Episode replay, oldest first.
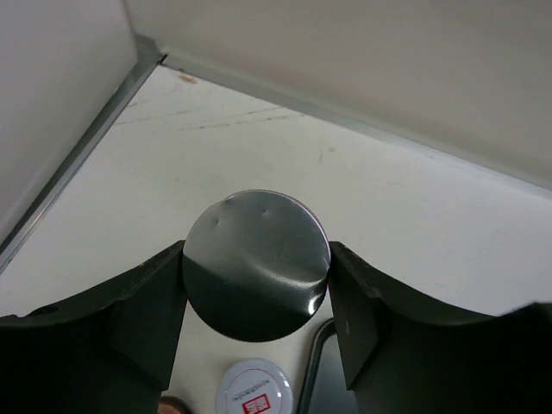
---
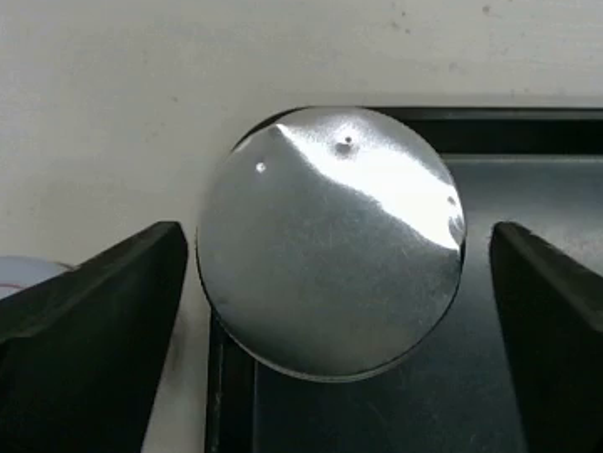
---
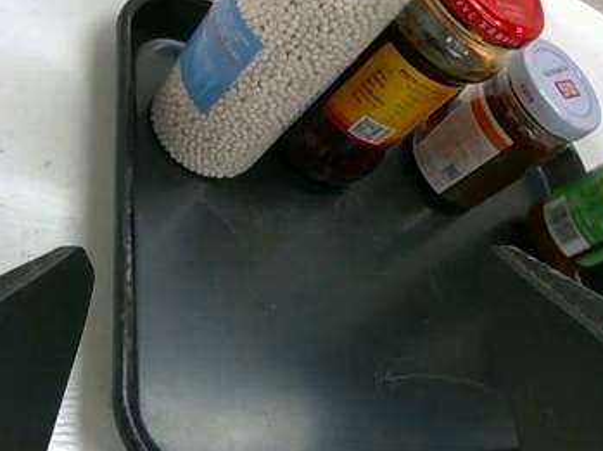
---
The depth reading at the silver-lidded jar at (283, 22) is 0.241 m.
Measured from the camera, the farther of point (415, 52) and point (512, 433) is point (512, 433).
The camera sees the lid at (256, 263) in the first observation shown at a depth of 0.123 m.
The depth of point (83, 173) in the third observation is 0.286 m.
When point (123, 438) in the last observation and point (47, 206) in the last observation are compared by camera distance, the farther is point (47, 206) in the last observation.
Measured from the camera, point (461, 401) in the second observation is 0.275 m away.
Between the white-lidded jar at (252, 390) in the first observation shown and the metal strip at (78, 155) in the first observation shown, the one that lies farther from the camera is the metal strip.
